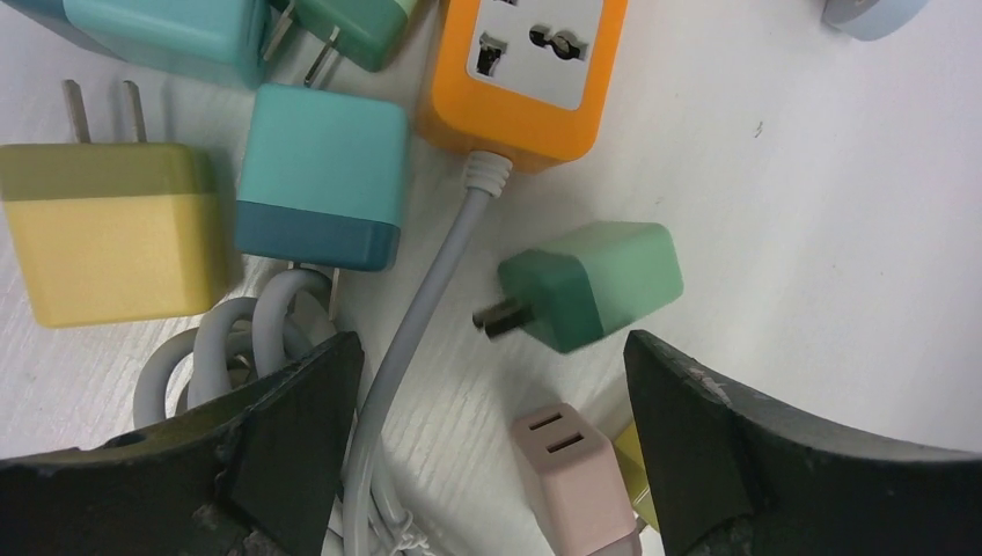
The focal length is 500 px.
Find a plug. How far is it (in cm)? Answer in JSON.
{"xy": [587, 283], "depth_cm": 13.8}
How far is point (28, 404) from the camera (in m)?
0.143
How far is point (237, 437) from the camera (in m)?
0.079
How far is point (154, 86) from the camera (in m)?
0.141
